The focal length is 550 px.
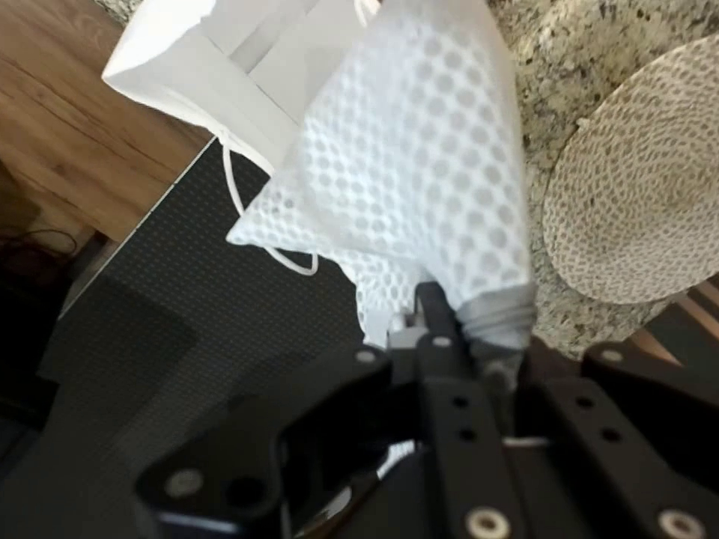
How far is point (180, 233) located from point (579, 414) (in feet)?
5.48

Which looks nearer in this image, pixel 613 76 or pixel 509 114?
pixel 509 114

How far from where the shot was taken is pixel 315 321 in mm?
1923

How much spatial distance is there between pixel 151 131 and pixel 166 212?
0.24m

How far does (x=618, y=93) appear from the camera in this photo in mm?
620

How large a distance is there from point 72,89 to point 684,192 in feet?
4.55

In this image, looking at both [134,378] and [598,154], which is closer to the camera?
[598,154]

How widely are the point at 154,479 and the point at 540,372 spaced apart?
77 millimetres

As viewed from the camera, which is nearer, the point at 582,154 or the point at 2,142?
the point at 582,154

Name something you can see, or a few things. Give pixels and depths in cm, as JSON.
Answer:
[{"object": "dimpled cloth", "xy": [427, 158], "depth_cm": 14.1}]

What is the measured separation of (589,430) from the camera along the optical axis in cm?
9.1

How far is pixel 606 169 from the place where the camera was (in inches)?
26.53

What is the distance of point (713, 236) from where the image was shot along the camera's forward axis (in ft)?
2.54

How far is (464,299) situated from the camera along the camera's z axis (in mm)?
138

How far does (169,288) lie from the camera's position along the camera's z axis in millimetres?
1748

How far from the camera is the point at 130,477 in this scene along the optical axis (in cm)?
216.4

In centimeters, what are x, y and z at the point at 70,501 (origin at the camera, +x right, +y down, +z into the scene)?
(-114.9, 92.4, 217.1)

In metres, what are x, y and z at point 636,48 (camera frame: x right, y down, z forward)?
(0.302, -0.241, 0.601)
